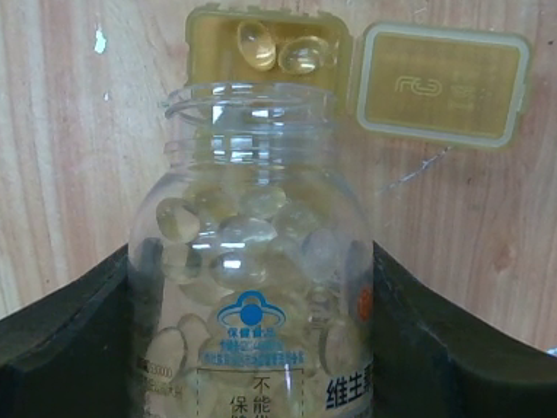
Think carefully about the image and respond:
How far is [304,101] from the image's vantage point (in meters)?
0.11

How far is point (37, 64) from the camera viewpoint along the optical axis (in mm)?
160

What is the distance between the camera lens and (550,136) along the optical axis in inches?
6.65

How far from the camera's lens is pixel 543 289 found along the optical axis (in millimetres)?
189

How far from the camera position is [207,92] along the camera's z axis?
0.355 ft

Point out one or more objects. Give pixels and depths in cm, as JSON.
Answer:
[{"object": "small yellow case", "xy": [264, 48], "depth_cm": 15.3}]

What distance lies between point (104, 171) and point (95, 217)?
0.053ft

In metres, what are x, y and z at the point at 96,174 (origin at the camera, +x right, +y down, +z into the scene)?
(-0.055, -0.011, 0.173)

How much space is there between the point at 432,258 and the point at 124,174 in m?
0.10

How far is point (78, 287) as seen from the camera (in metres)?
0.11

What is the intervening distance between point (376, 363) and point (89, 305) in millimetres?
55

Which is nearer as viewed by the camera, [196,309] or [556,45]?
[196,309]

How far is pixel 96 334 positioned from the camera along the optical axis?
0.10 metres

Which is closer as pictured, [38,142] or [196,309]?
[196,309]

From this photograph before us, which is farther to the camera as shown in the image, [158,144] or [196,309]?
[158,144]

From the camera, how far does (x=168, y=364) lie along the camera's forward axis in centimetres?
10.1

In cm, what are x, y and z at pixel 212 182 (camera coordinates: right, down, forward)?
(-1.2, -0.5, 10.6)

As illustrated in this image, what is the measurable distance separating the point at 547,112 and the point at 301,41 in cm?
7.7
